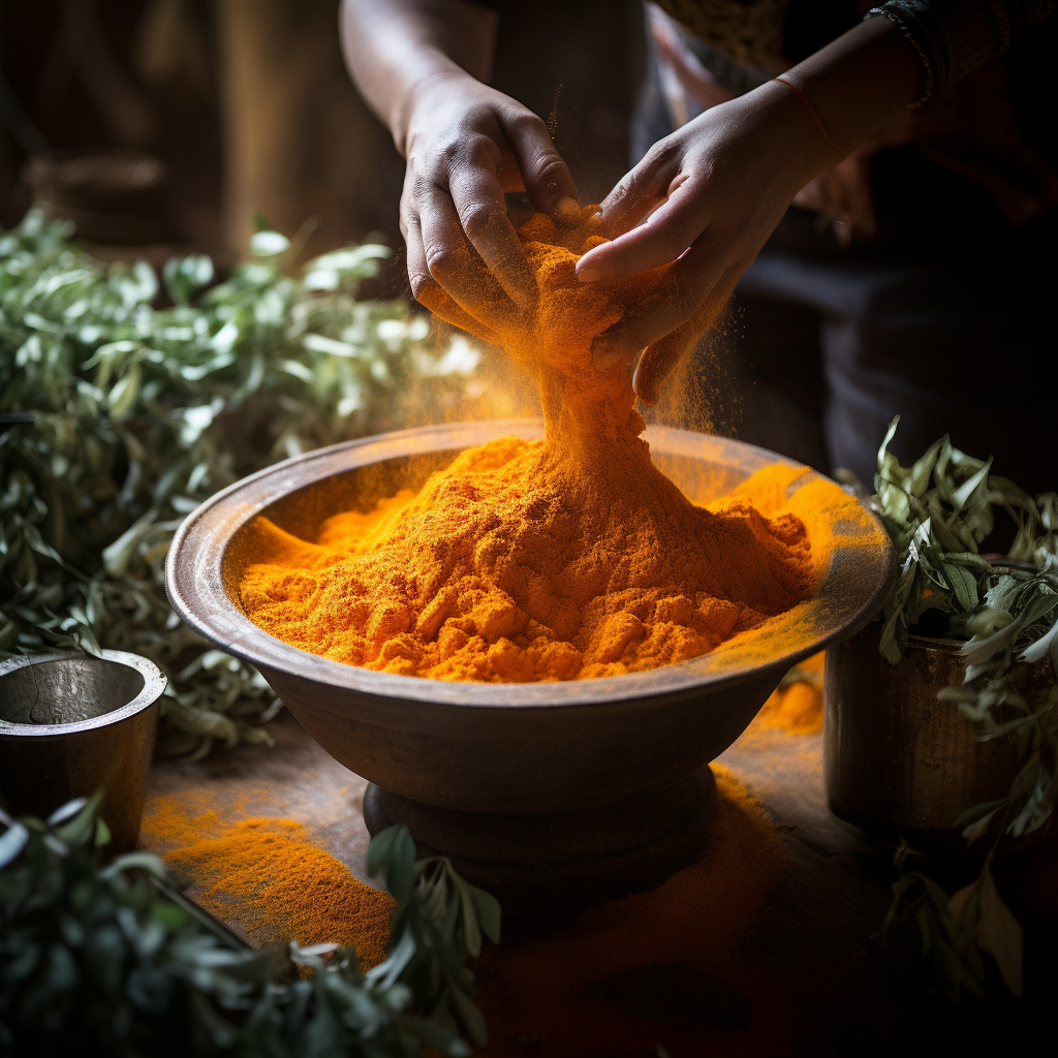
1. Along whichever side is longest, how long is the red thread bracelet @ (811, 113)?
5.3cm
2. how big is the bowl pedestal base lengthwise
17.3cm
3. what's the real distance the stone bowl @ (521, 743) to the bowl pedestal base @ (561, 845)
10.4cm
